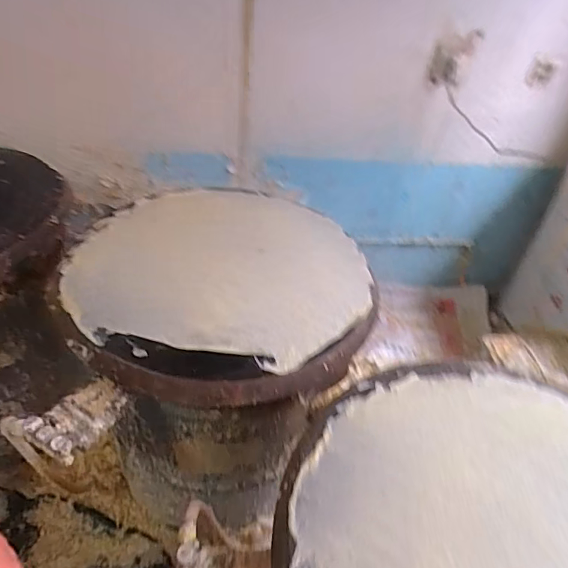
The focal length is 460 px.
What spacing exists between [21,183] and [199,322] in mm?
688

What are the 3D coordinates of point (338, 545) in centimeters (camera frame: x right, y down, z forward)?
(6.7, 32.0, 55.9)

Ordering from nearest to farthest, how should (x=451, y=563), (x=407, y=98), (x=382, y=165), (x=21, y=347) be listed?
(x=451, y=563) → (x=21, y=347) → (x=407, y=98) → (x=382, y=165)

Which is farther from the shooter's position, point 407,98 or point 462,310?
point 462,310

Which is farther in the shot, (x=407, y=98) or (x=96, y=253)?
(x=407, y=98)

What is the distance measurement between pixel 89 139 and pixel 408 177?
43.20 inches

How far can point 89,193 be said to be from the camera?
5.270 feet

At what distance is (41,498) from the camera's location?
1.280 m

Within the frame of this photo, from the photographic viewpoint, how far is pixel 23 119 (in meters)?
1.388

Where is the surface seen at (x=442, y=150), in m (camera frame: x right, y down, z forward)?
(0.560, -0.471, 1.613)

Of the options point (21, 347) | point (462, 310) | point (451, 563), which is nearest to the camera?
point (451, 563)

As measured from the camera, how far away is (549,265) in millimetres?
1826

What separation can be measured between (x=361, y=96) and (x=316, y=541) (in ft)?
4.307

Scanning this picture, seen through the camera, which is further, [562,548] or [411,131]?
[411,131]

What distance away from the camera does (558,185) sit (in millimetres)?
1684

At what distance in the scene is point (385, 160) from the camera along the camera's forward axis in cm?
161.4

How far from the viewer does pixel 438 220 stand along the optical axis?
182.1 centimetres

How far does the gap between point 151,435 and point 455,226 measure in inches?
56.77

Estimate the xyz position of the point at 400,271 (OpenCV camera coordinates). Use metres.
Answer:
(0.509, -0.054, 2.006)

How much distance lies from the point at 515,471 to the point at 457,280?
1501mm

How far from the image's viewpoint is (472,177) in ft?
5.552

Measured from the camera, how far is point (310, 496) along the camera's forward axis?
0.604 meters

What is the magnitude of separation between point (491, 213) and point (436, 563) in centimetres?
154.7
